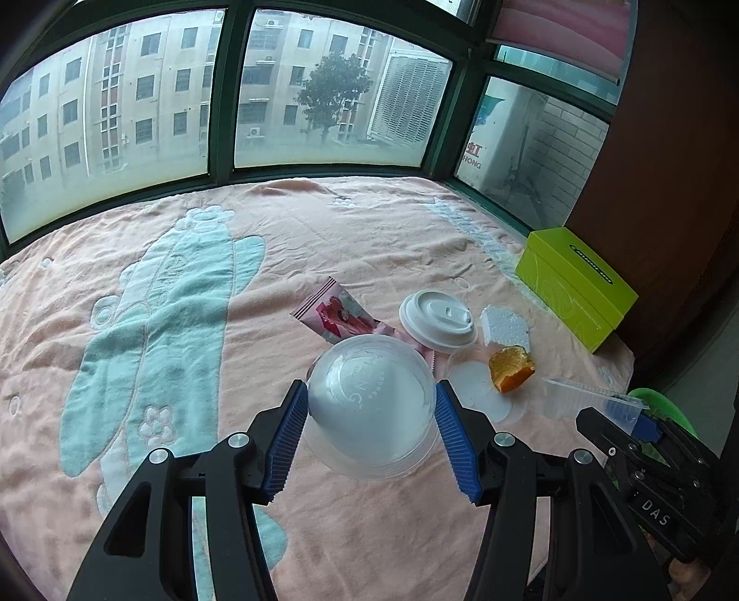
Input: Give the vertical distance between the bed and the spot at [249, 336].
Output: 0.000 m
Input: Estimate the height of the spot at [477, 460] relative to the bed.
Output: 0.139 m
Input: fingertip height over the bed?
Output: 0.096 m
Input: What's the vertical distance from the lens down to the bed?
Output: 0.210 m
